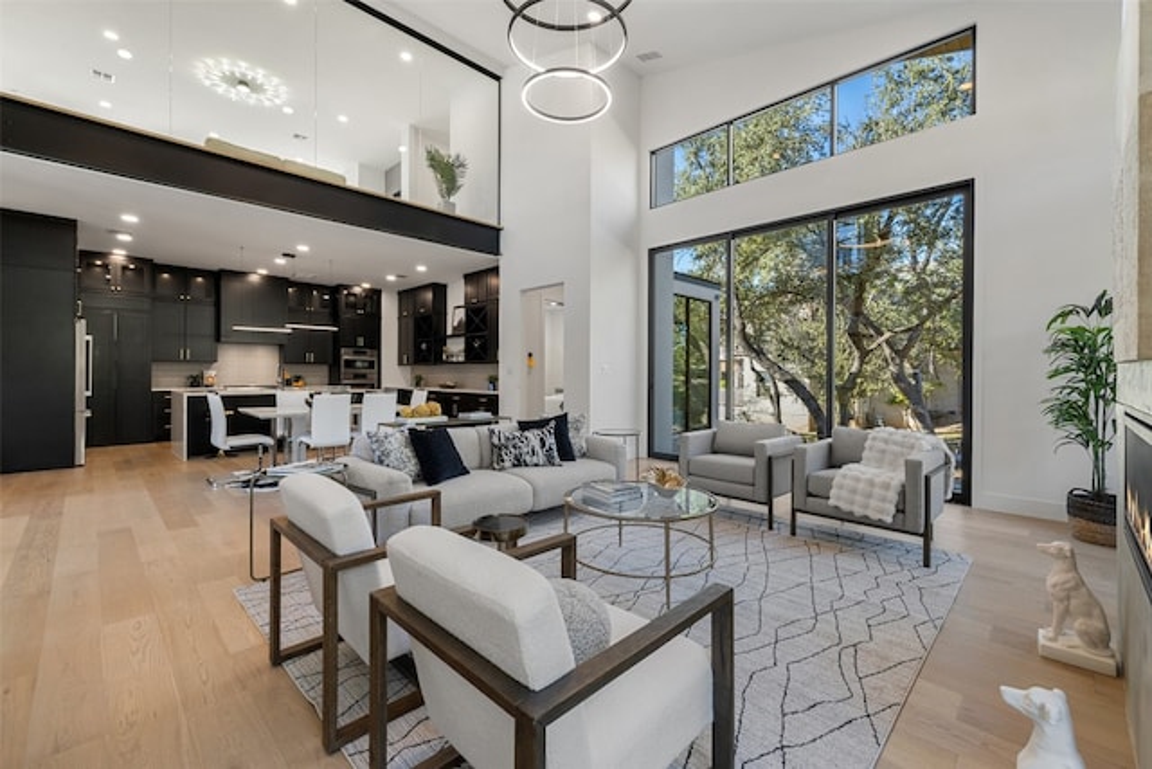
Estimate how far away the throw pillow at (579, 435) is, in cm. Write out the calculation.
Edge pixels: (577, 413), (579, 458)
Actual size ~ 39.2 cm
Size in the image = sqrt((579 - 577)**2 + (458 - 413)**2) = 45 px
Focal length ~ 510 px
Depth = focal length * actual size / size in the image = 510 * 39.2 / 45 = 444.3 cm
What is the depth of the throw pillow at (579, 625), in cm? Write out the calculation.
Edge pixels: (556, 577), (582, 663)
Actual size ~ 20.6 cm
Size in the image = sqrt((582 - 556)**2 + (663 - 577)**2) = 90 px
Depth = focal length * actual size / size in the image = 510 * 20.6 / 90 = 116.7 cm
